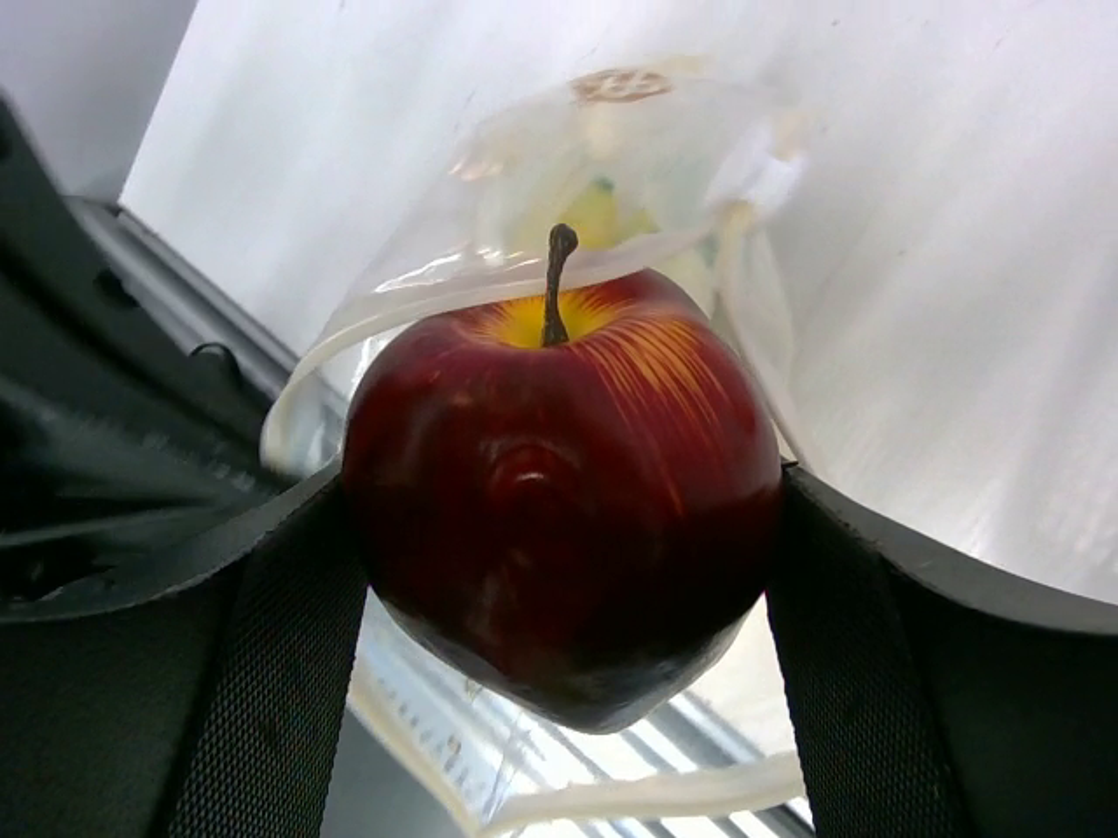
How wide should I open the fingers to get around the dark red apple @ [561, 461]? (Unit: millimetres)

about 82 millimetres

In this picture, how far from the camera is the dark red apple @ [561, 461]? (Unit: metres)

about 0.108 metres

